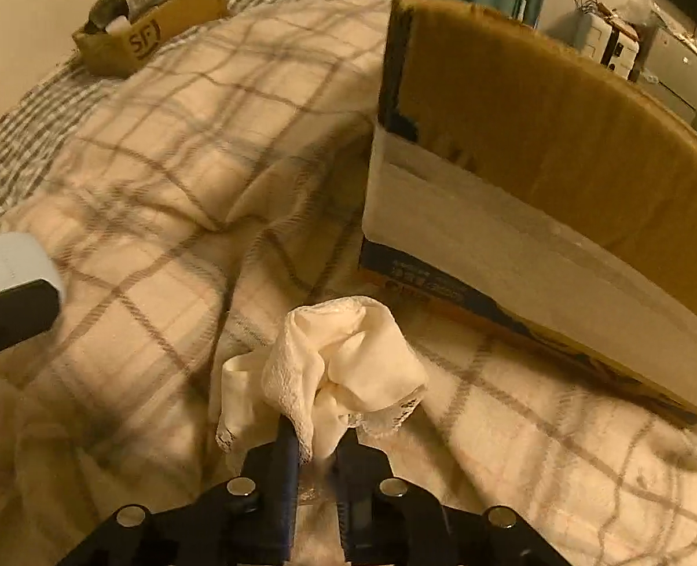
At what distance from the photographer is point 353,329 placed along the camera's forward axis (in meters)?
0.121

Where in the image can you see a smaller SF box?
(154,22)

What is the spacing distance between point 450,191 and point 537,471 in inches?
4.42

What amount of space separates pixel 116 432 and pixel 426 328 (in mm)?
138

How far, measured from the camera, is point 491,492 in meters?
0.110

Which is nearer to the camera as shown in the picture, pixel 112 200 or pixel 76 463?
pixel 76 463

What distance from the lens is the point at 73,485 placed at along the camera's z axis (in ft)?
0.318

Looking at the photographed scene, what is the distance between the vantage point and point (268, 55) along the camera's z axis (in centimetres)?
23.6

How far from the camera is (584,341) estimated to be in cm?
11.8

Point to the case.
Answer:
[0,272]

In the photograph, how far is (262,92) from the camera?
22.2 cm

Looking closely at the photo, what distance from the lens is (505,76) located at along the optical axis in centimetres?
7.3

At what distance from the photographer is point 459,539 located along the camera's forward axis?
0.061 meters

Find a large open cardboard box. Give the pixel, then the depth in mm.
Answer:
[576, 216], 89 mm

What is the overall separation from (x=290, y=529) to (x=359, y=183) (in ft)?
0.521

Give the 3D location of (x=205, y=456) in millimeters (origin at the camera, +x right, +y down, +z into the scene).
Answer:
(-54, 66, 117)

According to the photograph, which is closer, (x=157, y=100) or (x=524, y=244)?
(x=524, y=244)

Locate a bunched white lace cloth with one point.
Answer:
(344, 365)

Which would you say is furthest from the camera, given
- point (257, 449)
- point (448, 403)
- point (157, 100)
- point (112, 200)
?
point (157, 100)

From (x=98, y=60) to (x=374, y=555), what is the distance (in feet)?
2.091

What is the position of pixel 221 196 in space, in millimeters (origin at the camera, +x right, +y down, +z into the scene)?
(-72, -52, 195)
